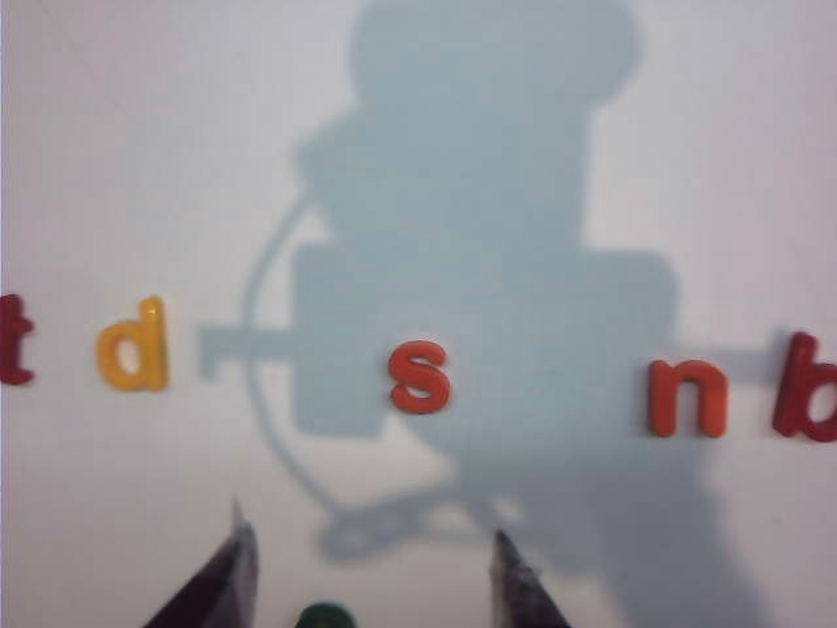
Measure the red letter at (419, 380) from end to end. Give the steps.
True size ≈ 2.4 cm
Endpoints: (417, 340), (421, 412)
Apparent size = √((421 - 417)² + (412 - 340)²) = 72 px
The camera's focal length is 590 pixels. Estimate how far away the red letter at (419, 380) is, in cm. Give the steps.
Depth = focal length · true size / apparent size = 590 · 2.4 / 72 = 19.7 cm
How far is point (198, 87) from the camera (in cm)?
19.2
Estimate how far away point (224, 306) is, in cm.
20.3
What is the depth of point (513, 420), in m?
0.198
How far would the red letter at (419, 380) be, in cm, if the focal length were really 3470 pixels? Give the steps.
Depth = focal length · true size / apparent size = 3470 · 2.4 / 72 = 115.7 cm
